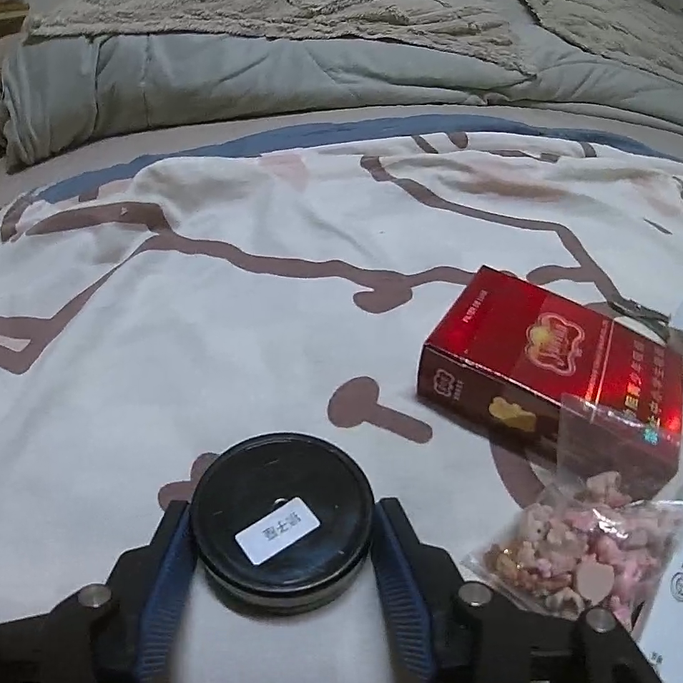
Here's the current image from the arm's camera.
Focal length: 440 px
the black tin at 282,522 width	0.044 m.
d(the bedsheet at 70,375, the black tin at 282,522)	0.103 m.
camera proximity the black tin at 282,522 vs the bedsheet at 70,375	The black tin.
